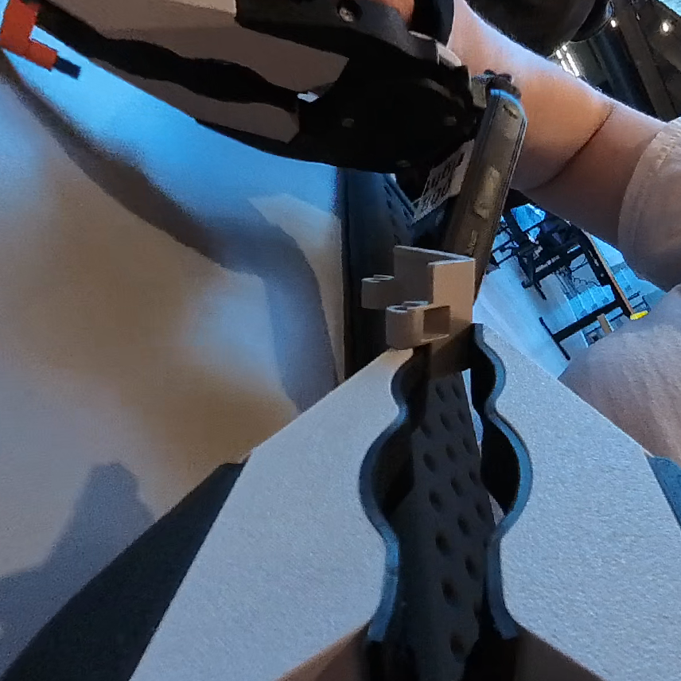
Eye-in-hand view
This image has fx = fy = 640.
(1) At what distance from the camera does the surface at (189, 597) appear? Tell me briefly.
Solution: It's 3.0 in away.
(2) Estimate the camera's range to the surface at (295, 510). Tell me briefly.
Solution: It's roughly 3.4 in from the lens.
(3) In this image, is the surface at (220, 108) over 20 in away from the camera? Reply YES or NO.
Solution: NO
(4) how far away is the surface at (48, 447) from the camera in this shot
Tell me briefly.
Solution: Approximately 6.6 in.
(5) Find the distance between the surface at (375, 499) and the camera. Tell me briefly.
Solution: The surface at (375, 499) sits about 3.6 in away.
(6) Camera distance of the surface at (354, 54)? Tell me briefly.
Solution: Its depth is about 9.5 in.
